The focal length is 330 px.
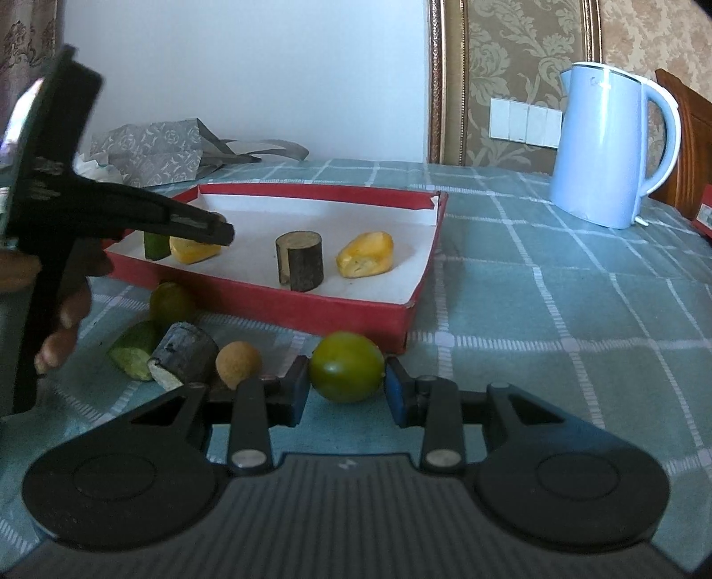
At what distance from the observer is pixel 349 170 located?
0.554 meters

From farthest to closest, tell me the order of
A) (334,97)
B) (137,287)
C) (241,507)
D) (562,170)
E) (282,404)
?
(334,97) > (562,170) > (137,287) > (282,404) > (241,507)

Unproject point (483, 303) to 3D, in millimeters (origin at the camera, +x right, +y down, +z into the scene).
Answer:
(101, 15, 230)

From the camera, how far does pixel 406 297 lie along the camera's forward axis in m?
0.233

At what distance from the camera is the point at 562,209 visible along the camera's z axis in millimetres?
408

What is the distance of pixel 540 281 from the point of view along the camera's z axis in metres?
0.252

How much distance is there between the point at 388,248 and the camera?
25.2cm

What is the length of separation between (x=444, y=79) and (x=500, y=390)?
2.202 feet

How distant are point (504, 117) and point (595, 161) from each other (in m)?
0.305

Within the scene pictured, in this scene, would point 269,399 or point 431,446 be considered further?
point 269,399

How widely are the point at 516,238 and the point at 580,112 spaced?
246 mm

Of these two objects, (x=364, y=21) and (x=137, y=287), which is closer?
(x=137, y=287)

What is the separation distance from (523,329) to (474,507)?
0.621 feet

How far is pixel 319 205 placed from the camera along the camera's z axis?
0.365m

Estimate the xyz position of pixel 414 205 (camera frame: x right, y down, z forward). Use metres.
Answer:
(0.070, -0.080, 0.332)

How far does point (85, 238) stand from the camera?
0.137 meters

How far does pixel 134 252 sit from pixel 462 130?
63.4 centimetres

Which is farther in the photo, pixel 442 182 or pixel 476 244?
pixel 442 182

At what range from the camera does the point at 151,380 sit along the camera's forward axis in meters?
0.173

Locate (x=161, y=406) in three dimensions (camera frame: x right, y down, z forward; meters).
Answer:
(-0.048, 0.033, 0.073)

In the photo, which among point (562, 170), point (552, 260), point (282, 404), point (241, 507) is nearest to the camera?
point (241, 507)

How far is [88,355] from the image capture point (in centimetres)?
18.6

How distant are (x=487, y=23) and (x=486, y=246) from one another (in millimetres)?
554
